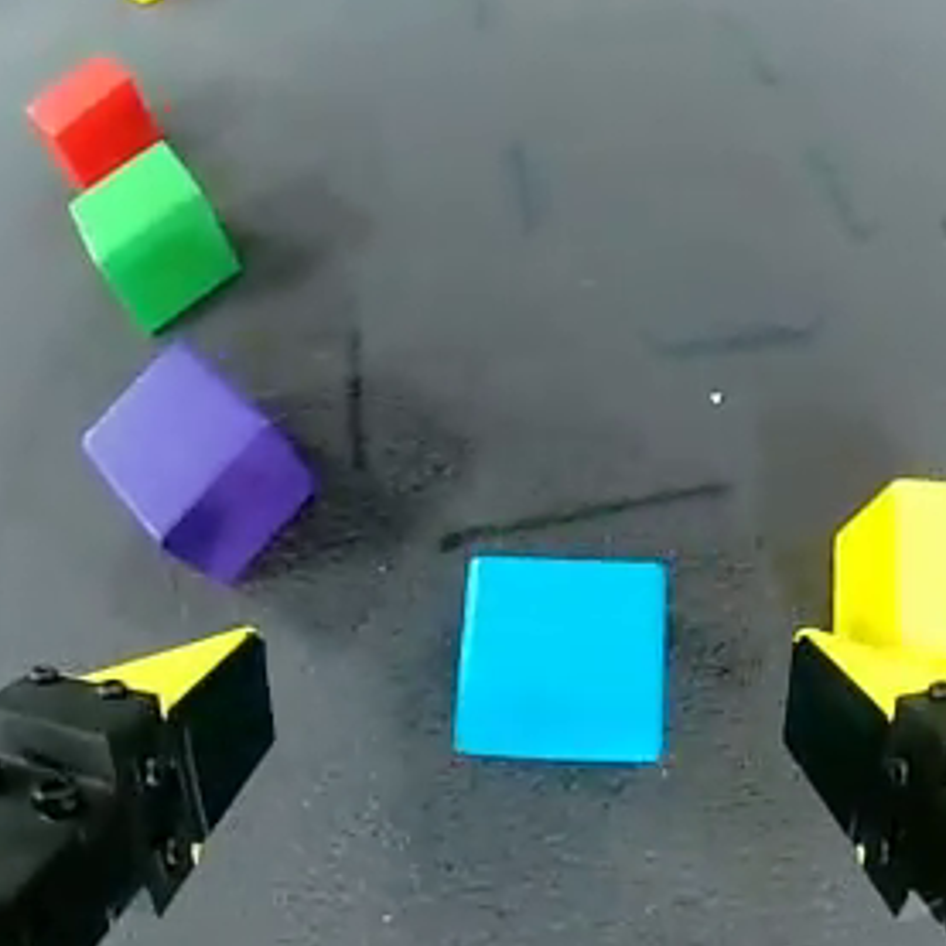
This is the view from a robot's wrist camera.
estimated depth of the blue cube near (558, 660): 10.2 centimeters
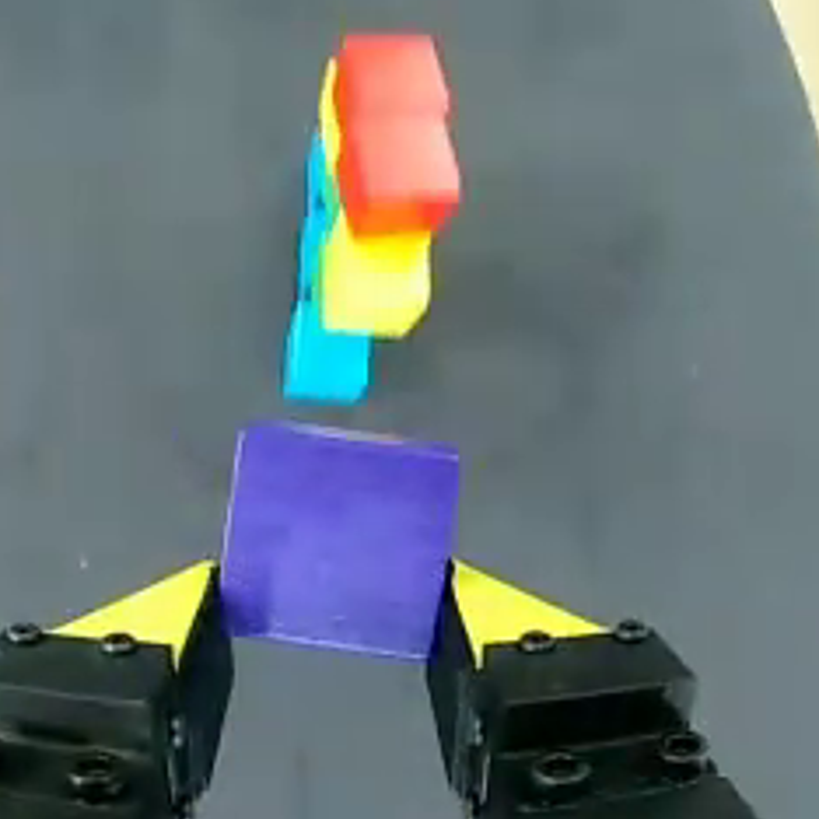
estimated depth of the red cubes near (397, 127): 22.2 centimeters
